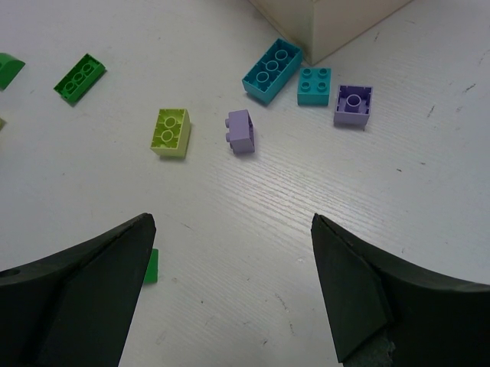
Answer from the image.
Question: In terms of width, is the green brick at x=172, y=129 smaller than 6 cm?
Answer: yep

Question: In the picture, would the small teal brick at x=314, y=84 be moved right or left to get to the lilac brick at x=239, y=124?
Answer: left

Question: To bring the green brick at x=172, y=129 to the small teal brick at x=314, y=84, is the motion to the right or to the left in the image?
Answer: right

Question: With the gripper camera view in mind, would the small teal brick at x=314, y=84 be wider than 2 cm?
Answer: yep

